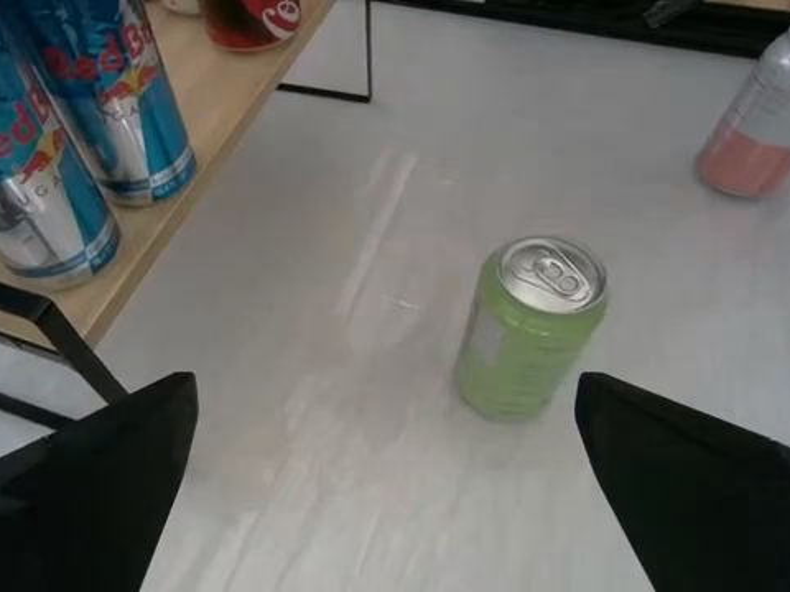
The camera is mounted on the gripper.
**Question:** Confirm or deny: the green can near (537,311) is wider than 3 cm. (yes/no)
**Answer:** yes

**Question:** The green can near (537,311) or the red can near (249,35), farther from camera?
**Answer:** the red can

